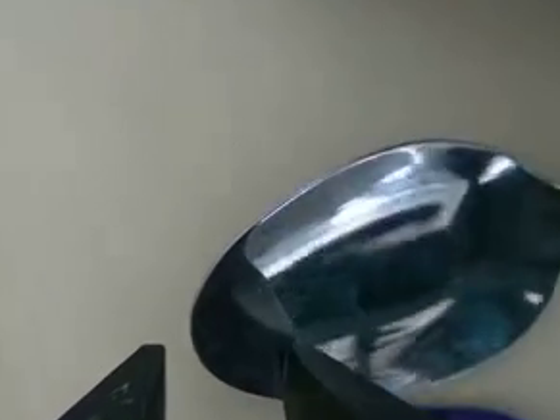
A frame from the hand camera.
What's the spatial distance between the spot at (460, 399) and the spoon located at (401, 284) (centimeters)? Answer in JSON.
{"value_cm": 2.5}
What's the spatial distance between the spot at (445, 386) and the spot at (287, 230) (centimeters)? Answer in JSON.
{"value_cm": 4.1}
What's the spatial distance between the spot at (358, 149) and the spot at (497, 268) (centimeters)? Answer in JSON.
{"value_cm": 3.2}
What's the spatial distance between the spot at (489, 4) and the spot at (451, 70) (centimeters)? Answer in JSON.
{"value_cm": 1.1}
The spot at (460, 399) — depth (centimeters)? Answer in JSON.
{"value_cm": 12.1}
